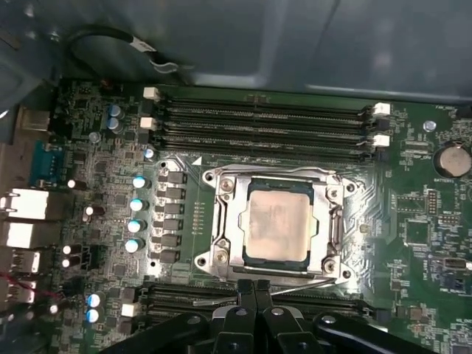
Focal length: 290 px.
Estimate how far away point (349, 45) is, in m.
0.146
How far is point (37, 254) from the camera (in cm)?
17.7
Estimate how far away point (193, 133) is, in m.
0.198
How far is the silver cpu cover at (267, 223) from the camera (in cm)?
18.6
